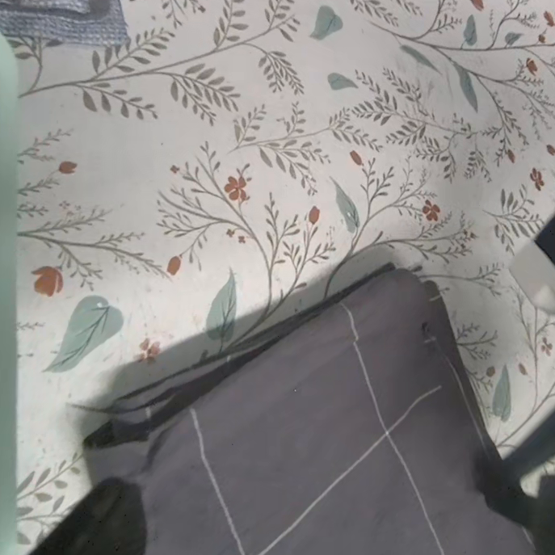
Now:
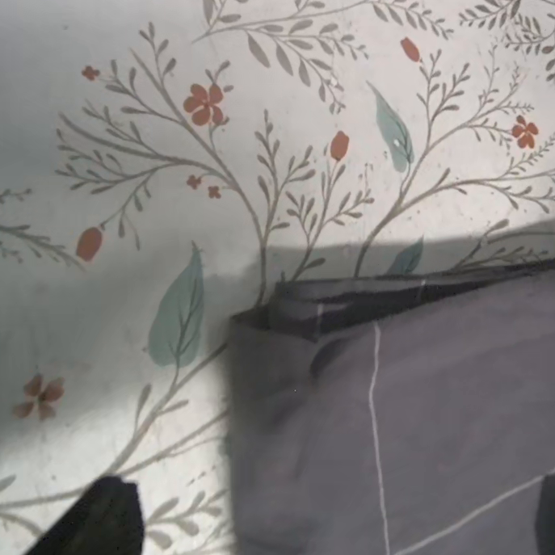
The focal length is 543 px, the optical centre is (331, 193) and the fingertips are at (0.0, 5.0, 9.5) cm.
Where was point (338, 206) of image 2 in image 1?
[314, 251]
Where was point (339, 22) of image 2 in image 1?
[312, 141]
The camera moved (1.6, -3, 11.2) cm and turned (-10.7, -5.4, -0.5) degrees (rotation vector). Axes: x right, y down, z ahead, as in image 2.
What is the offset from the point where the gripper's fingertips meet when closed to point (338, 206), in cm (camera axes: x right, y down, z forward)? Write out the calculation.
Match in image 1: (314, 251)
Lens distortion: small, but non-square pixels can throw off triangulation
Estimated depth ≈ 18.3 cm
Right of the camera = (x - centre x) * depth / focal length = (338 - 331) * 18.3 / 543 = 0.2 cm
Down from the camera = (y - centre y) * depth / focal length = (206 - 193) * 18.3 / 543 = 0.4 cm
Offset = (right, down, depth) - fingertips = (0.2, 0.4, 18.3) - (0.0, 5.0, 9.5) = (0.2, -4.6, 8.8) cm
If I closed now, would that point be between the fingertips? no
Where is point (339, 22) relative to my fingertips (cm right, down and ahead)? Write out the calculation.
Match in image 1: (312, 141)
Lens distortion: small
With the camera's turn undone = (312, 141) rotated by (10.7, 5.4, 0.5) degrees = (365, 35)
Disparity in x = 365 - 339 = 26 px
Pixels from centre = 365 - 331 = 34 px
Depth = (focal length * move right - pixels from centre * move ahead) / disparity = (543 * 1.6 - 34 * 11.2) / 26 = (868.8 - 380.8) / 26 = 488 / 26 = 18.8 cm
Right of the camera ≈ 0.3 cm
Down from the camera ≈ -5.5 cm
Offset = (right, down, depth) - fingertips = (0.3, -5.5, 18.8) - (0.0, 5.0, 9.5) = (0.3, -10.5, 9.3) cm
If I closed now, would that point be between the fingertips? no
